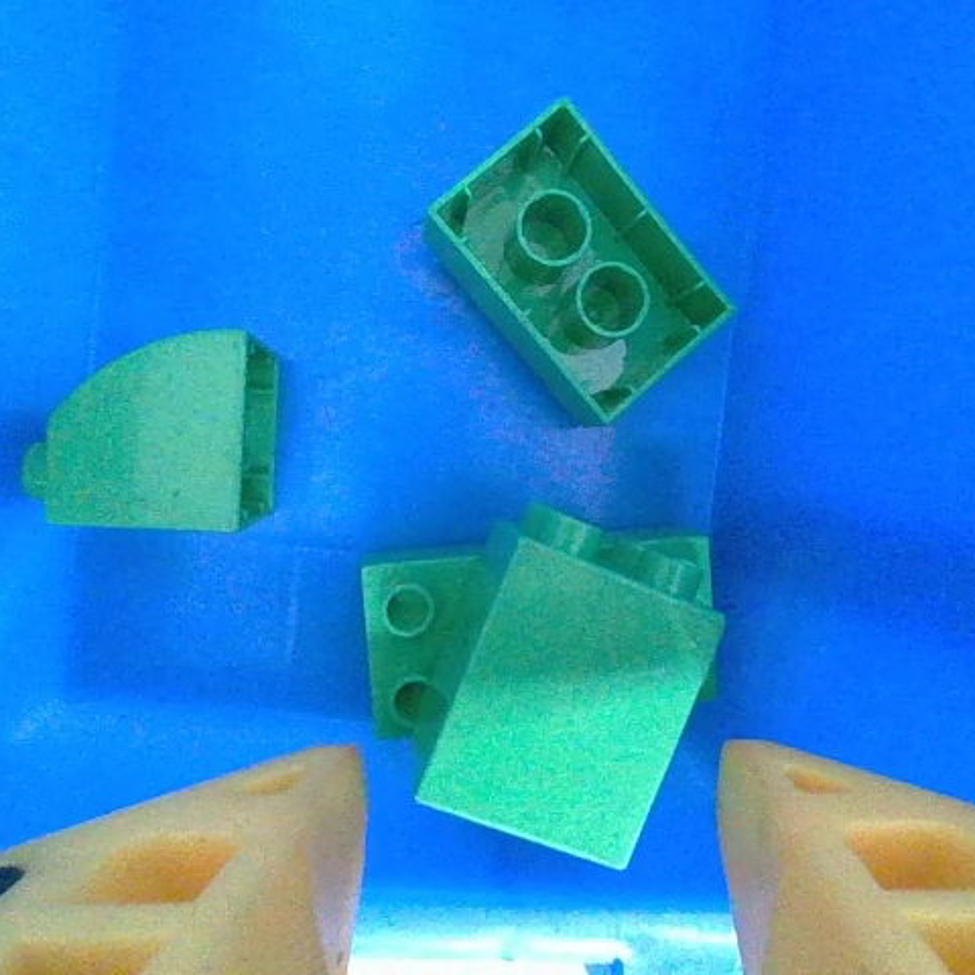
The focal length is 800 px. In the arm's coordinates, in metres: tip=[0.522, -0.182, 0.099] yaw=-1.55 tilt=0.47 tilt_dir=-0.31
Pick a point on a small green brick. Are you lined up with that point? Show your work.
Small green brick: at (547, 232)
Where the gripper would land: (515, 735)
Error right in the image ≈ 0.011 m
Error up in the image ≈ 0.083 m
Image right, in the arm's axes = (cos(yaw), sin(yaw)) = (cos(-1.55), sin(-1.55)) = (0.021, -1.000)
Image up, in the arm's axes = (-sin(yaw), cos(yaw)) = (1.000, 0.021)
Move = error right × image right + error up × image up = 0.011 × (0.021, -1.000) + 0.083 × (1.000, 0.021) = (0.083, -0.009) m
Goal = tip + move = (0.522, -0.182) + (0.083, -0.009) = (0.605, -0.191) m
Distance to move = √(0.083² + (-0.009)²) = 0.083 m
Lined up (within 0.02 m)? 0.083 ≥ 0.02, so no
